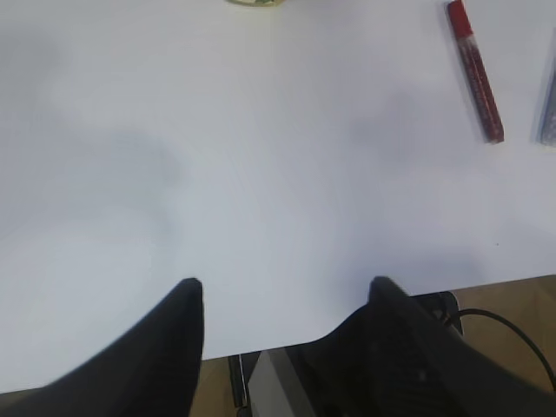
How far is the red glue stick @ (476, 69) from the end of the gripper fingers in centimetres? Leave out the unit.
34.3
